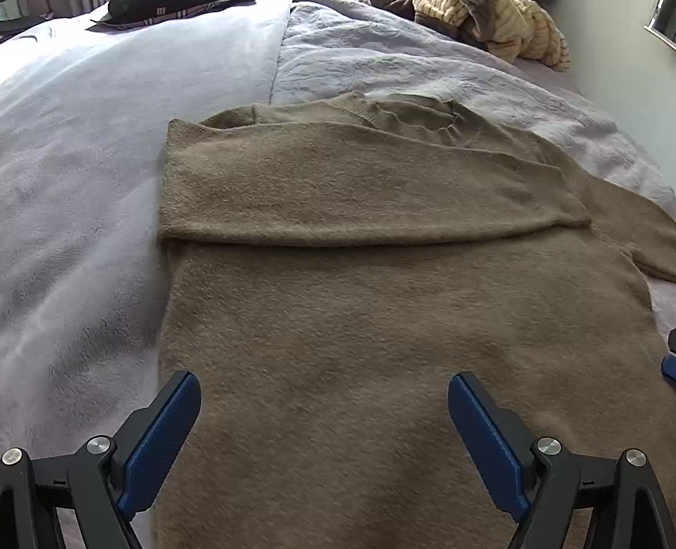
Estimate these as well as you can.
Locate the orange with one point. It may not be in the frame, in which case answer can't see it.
can't see it
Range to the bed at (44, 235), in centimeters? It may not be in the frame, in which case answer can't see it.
18.2 cm.
